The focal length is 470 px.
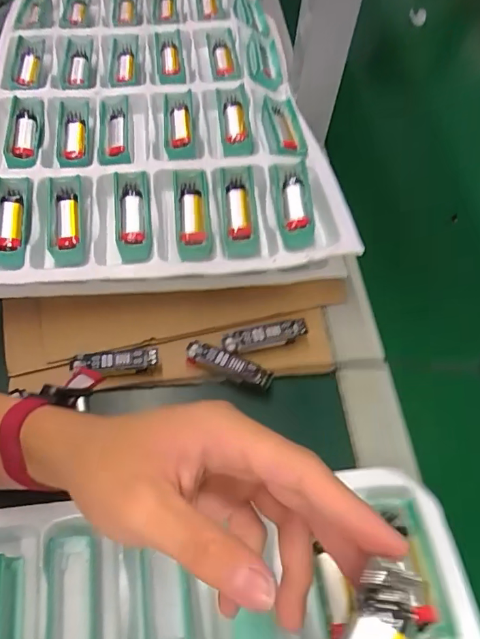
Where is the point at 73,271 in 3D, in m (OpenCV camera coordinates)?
(-0.128, -0.035, 0.350)

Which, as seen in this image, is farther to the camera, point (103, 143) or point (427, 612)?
point (103, 143)

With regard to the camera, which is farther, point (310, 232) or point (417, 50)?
point (417, 50)

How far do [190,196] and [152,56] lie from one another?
9.24 inches

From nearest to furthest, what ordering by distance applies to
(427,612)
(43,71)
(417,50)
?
1. (427,612)
2. (43,71)
3. (417,50)

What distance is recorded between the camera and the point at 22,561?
283mm

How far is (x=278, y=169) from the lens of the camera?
0.429 m

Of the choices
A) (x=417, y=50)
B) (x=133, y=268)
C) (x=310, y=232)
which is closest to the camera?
(x=133, y=268)

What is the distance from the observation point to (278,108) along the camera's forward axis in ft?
1.581

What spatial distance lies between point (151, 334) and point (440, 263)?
59.6 cm

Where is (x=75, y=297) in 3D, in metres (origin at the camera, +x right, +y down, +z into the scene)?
(-0.136, -0.017, 0.374)

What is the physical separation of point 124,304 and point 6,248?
10.2 centimetres

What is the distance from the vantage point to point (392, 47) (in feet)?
4.368

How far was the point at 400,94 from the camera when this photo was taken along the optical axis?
59.32 inches

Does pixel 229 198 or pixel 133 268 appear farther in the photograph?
pixel 229 198

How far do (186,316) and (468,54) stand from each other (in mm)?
1376

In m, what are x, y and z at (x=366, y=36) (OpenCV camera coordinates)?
(0.308, -0.701, 1.268)

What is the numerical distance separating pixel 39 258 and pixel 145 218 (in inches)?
3.61

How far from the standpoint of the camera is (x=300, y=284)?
1.312 ft

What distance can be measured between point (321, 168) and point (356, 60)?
1.122m

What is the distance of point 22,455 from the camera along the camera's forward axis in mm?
229

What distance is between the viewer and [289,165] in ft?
1.413

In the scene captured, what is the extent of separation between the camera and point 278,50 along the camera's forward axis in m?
0.565
